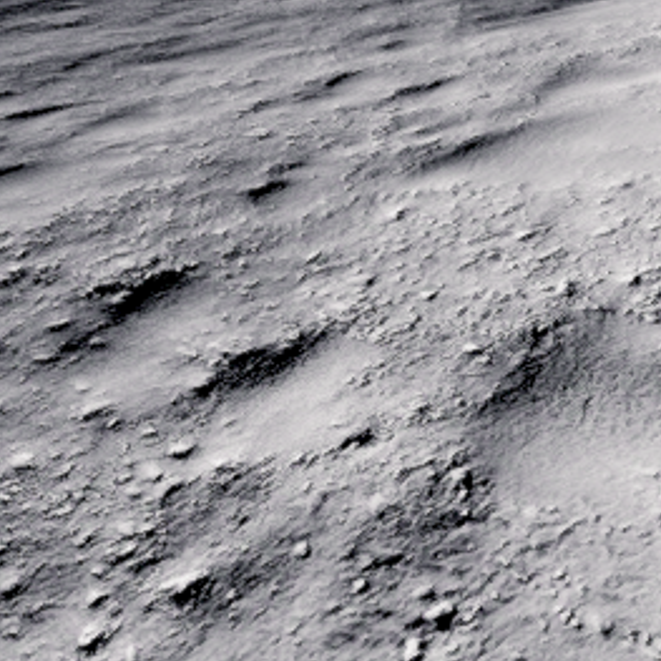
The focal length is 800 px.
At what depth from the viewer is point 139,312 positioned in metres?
4.10

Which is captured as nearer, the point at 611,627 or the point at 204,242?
the point at 611,627

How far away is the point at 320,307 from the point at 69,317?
4.43 feet

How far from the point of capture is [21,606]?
2.61 m

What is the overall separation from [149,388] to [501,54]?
5.32 m

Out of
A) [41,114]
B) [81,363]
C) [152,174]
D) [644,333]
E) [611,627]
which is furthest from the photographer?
[41,114]

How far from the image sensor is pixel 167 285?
14.2 ft

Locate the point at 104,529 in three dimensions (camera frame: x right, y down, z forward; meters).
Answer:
(-0.81, 0.69, 2.86)

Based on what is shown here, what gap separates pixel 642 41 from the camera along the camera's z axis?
6.79m

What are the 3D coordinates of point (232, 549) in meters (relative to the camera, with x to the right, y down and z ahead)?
(-0.33, 0.69, 2.66)

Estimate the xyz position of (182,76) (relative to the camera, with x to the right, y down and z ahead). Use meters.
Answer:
(-1.68, -2.86, 8.65)

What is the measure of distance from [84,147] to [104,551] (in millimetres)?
4856

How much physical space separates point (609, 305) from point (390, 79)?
463cm

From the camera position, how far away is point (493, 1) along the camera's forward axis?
9812mm

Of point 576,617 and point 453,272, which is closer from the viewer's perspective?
point 576,617

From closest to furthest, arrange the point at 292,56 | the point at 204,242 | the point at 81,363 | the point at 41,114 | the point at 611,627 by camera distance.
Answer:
the point at 611,627
the point at 81,363
the point at 204,242
the point at 41,114
the point at 292,56

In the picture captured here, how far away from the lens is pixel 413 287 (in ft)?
12.5

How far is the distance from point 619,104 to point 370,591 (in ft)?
12.9

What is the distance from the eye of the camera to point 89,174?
608 centimetres

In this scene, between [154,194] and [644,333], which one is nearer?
[644,333]

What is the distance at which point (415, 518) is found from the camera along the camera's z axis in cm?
258

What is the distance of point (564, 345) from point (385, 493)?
95 centimetres

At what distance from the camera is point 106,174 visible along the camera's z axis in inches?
237
